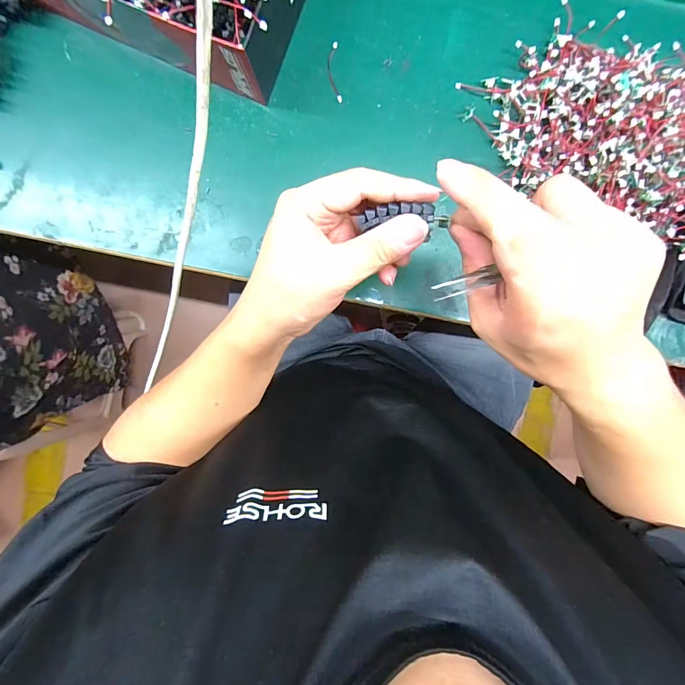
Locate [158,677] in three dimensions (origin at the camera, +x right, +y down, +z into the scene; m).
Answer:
(-0.078, 0.142, 0.157)

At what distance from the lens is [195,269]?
0.393 m

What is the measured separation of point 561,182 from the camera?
18.5 centimetres

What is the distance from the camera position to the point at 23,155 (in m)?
0.385

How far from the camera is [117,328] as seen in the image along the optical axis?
1.003m

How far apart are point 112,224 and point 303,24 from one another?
0.910 ft

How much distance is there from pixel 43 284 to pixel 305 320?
80.2 cm

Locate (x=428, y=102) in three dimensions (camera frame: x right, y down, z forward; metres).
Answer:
(0.087, -0.240, 0.373)

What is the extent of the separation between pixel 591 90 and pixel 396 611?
17.23 inches

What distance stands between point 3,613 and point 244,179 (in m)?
0.373

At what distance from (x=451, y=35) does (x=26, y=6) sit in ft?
1.317

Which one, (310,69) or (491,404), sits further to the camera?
(491,404)

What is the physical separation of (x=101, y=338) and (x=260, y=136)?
0.794 m

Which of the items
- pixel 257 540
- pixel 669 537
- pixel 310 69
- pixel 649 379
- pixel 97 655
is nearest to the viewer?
pixel 97 655

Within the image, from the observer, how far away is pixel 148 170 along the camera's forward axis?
39.0 cm

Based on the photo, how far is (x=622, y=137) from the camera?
1.081ft

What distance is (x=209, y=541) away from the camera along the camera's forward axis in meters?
0.213

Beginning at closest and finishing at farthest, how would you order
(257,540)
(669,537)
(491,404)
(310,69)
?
(257,540)
(669,537)
(310,69)
(491,404)

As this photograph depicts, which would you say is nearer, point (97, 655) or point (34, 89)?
point (97, 655)

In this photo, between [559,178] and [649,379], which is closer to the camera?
[559,178]

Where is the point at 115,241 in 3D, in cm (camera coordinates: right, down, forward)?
(-24.2, -10.8, 39.5)

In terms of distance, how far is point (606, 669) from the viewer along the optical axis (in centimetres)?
16.8

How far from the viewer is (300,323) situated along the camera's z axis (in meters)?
0.246
